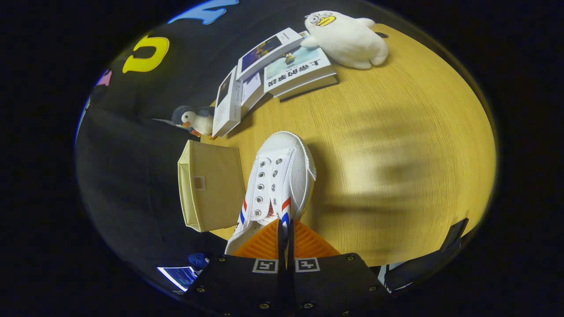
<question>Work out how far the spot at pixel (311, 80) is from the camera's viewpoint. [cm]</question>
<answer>25.4</answer>
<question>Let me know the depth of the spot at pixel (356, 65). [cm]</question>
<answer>21.4</answer>
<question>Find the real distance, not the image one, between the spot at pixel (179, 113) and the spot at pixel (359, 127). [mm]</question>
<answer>580</answer>
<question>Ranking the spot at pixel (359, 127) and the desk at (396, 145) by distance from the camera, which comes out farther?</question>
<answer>spot at pixel (359, 127)</answer>
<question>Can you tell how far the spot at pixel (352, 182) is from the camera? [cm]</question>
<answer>24.2</answer>
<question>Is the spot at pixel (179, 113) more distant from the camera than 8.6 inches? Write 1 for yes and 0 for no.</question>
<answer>1</answer>
